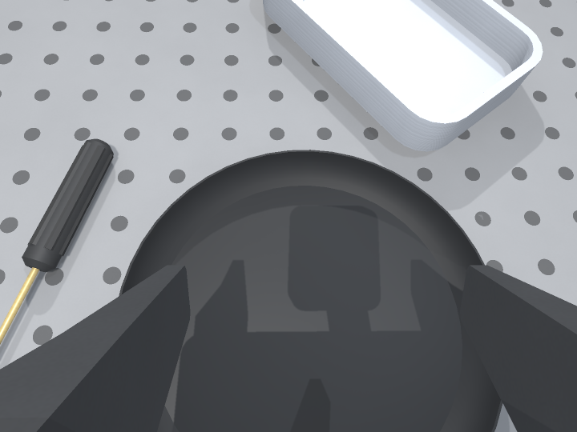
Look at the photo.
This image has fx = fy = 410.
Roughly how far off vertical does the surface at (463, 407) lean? 53 deg
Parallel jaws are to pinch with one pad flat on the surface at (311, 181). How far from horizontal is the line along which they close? 57 deg
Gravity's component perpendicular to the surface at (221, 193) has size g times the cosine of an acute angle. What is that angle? 44 deg
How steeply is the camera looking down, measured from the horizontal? 67 deg
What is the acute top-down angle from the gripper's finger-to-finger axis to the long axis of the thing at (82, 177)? 75 deg
